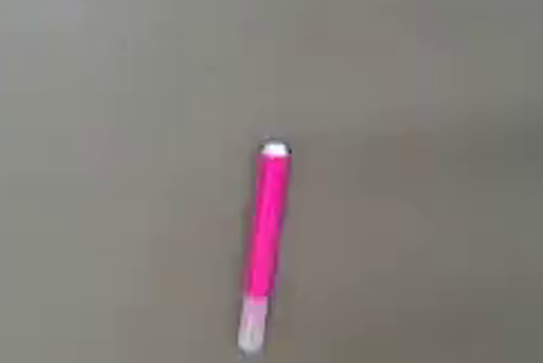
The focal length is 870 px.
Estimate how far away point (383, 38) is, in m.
0.52
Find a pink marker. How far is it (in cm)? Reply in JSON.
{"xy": [272, 170], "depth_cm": 52.5}
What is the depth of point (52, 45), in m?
0.53
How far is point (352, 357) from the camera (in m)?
0.55
